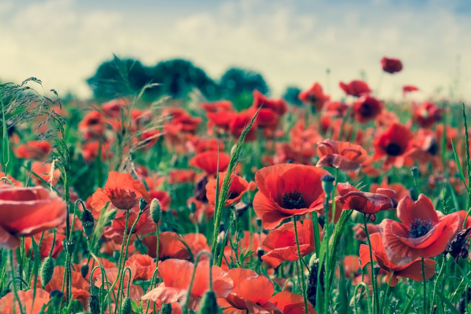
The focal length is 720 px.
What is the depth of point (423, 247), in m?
0.550
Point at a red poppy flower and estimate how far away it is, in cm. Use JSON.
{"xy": [417, 230], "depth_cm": 58.8}
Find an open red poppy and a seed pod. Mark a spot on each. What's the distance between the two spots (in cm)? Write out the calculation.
Open red poppy: pixel (287, 192), depth ~ 64.8 cm
Seed pod: pixel (46, 270), depth ~ 55.9 cm
Offset in the image plane ~ 20.1 cm
Depth offset = 64.8 - 55.9 = 8.9 cm
Straight-line distance = sqrt(offset in the image plane**2 + depth offset**2) = sqrt(20.1**2 + 8.9**2) = 22.0 cm
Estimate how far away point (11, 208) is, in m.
0.472
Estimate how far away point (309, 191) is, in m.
0.642
